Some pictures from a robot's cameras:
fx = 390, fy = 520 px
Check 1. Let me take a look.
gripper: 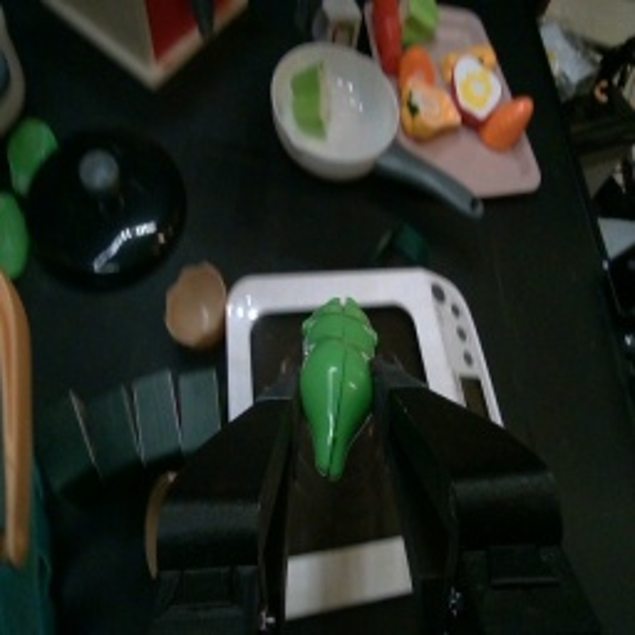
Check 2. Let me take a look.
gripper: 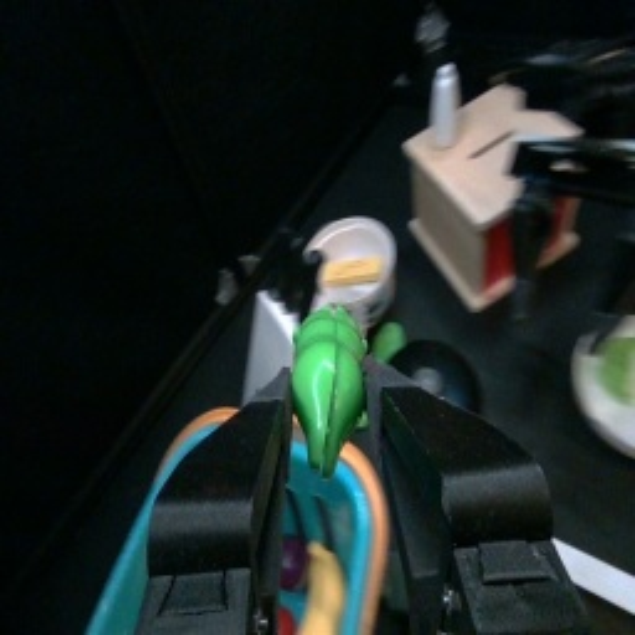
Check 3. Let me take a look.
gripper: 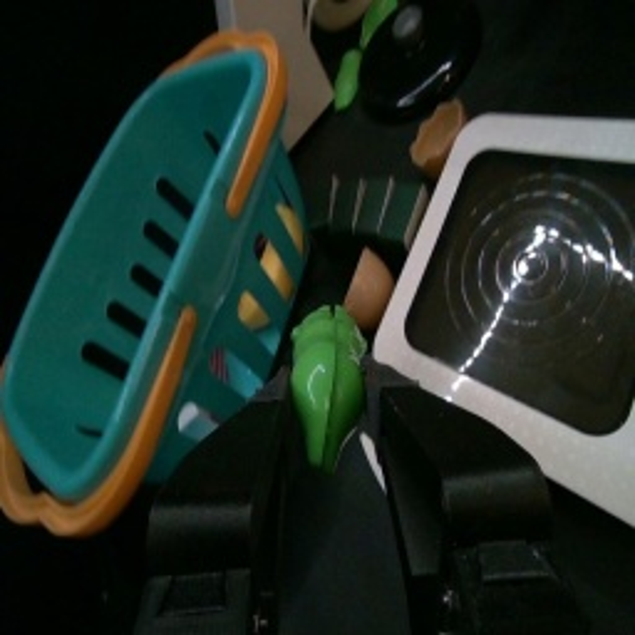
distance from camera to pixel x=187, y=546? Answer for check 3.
Estimated at 69 mm.
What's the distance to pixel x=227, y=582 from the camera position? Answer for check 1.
It's roughly 69 mm from the lens.
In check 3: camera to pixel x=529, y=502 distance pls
That's 72 mm.
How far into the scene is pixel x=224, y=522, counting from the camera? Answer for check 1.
That's 70 mm.
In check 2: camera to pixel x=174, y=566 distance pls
Maybe 69 mm.
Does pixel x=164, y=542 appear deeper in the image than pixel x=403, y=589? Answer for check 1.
Nope
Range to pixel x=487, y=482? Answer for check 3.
It's roughly 73 mm from the lens.
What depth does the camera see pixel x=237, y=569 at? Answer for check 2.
About 70 mm from the camera.
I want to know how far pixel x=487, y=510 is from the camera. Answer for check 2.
Estimated at 71 mm.
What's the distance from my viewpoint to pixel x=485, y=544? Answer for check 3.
I'd estimate 71 mm.
